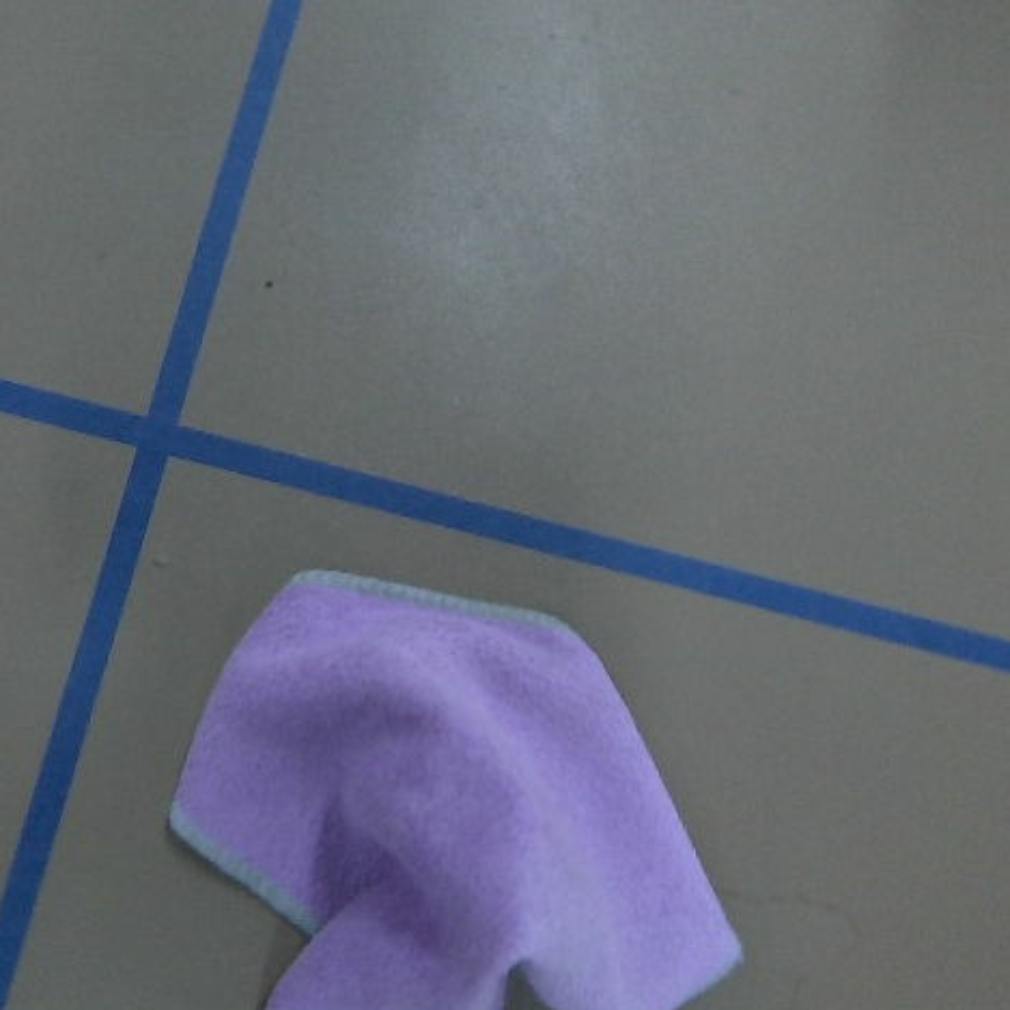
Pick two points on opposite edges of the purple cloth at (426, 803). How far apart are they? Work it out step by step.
Physical size ≈ 14.6 cm
Opposite edges: (175, 803), (670, 803)
Size in pixels = 670 - 175 = 495 px
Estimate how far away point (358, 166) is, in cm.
32.7
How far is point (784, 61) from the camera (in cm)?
34.2
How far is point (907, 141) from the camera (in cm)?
34.1
